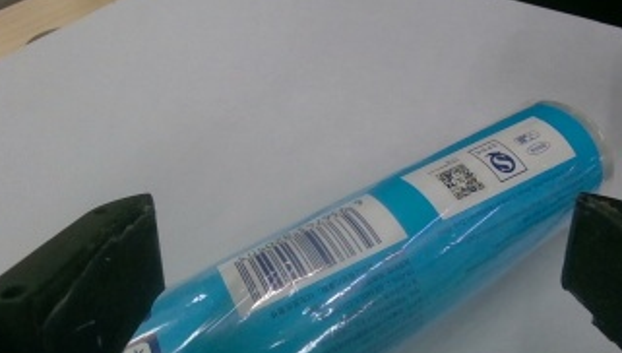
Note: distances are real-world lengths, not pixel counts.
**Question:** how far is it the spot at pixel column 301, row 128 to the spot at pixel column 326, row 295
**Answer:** 0.146m

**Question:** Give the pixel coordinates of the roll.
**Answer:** column 365, row 268

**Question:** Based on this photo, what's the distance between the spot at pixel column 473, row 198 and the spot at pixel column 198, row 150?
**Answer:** 0.155m

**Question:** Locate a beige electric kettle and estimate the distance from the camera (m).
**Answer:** Beige electric kettle not visible

